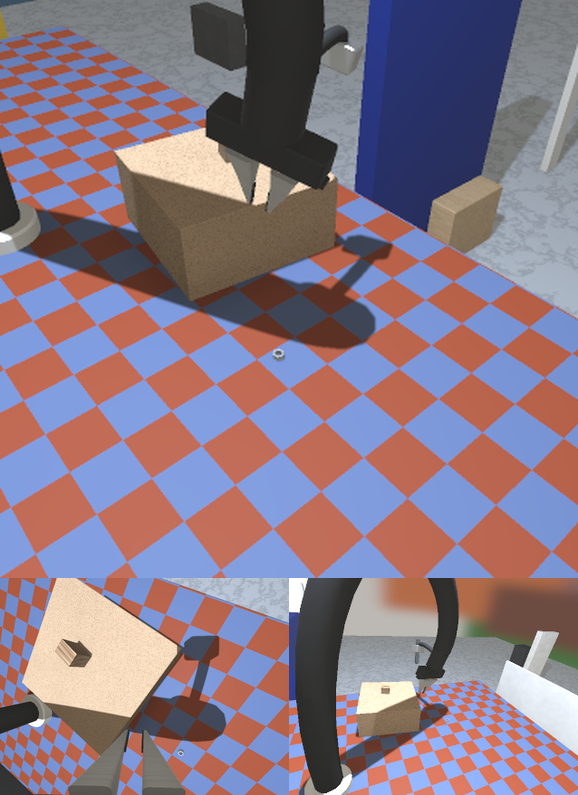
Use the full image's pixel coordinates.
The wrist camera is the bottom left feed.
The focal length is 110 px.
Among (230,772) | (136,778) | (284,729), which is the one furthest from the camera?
(136,778)

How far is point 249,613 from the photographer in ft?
0.542

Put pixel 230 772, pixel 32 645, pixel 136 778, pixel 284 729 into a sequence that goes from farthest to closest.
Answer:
pixel 32 645, pixel 136 778, pixel 230 772, pixel 284 729

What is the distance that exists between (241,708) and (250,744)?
6.5 centimetres

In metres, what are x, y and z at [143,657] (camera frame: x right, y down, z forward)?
(-0.001, -0.033, 0.125)

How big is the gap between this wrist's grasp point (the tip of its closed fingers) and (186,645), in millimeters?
162

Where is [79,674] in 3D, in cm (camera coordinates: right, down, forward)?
(-8.9, -1.7, 15.2)

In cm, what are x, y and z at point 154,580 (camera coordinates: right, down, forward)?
(1.7, -18.5, 19.3)

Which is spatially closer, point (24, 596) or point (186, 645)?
point (186, 645)

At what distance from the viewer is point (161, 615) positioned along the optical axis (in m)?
0.198

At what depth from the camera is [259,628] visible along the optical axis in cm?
16.4

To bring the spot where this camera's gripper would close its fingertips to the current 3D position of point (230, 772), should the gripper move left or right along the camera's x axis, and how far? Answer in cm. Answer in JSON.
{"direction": "right", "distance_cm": 16.5}

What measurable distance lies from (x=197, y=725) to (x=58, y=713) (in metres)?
0.237

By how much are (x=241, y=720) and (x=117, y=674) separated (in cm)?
21.4

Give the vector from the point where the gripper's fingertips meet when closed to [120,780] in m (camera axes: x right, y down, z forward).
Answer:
(-0.047, 0.176, 0.140)

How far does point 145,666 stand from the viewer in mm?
126

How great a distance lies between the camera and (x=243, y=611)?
167 millimetres

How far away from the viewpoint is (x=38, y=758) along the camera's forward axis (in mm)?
346

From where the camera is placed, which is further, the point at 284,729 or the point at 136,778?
the point at 136,778

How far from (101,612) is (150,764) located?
16.3 centimetres

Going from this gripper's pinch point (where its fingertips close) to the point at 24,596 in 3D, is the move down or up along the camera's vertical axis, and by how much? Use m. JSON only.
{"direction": "up", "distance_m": 0.277}

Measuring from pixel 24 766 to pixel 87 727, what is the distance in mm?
437

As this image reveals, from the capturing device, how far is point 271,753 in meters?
0.180

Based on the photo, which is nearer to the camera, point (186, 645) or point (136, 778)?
point (186, 645)

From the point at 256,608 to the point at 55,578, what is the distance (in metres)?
1.199

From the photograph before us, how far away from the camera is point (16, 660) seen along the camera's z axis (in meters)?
0.314

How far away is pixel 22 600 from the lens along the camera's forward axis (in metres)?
0.280
